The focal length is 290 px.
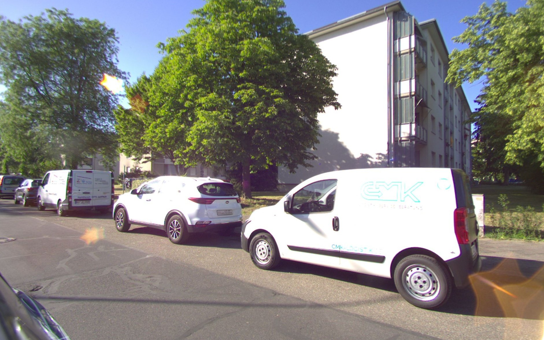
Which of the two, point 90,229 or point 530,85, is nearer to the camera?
point 90,229

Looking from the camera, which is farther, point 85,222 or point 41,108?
point 41,108

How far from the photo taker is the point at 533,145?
34.9 ft

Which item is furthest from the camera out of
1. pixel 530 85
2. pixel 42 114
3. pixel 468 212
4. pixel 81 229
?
pixel 42 114

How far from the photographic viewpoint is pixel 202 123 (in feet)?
42.4

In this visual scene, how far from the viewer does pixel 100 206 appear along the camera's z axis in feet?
40.7

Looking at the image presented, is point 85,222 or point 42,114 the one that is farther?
point 42,114

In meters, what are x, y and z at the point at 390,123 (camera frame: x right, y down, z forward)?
(7.49, -2.84, 18.30)

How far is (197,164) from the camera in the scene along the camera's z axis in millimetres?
15759

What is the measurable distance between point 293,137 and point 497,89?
9500mm

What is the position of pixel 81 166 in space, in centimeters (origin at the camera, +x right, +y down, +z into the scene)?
(-2116, -35, 3170)

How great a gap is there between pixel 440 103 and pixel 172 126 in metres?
23.4

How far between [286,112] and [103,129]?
106 ft

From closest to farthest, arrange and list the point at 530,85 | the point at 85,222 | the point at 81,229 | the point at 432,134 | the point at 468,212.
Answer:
1. the point at 468,212
2. the point at 81,229
3. the point at 85,222
4. the point at 530,85
5. the point at 432,134

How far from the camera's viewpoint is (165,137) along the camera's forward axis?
44.2ft

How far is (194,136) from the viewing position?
11488mm

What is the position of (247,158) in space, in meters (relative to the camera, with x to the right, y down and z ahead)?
(-1.01, -0.49, 12.02)

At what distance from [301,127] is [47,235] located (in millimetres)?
9325

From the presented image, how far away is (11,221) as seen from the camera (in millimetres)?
10729

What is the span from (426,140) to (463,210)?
19.0 metres

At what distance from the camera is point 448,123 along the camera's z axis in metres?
29.1

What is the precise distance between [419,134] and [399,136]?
1347 millimetres

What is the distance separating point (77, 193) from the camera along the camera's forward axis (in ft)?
38.5
